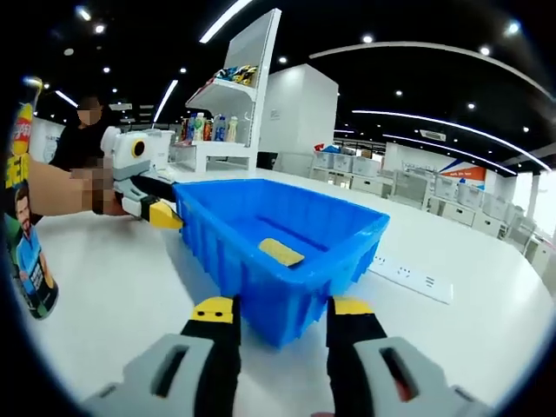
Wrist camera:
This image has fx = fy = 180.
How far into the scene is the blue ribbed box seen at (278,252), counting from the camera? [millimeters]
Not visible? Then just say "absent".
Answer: 213 millimetres
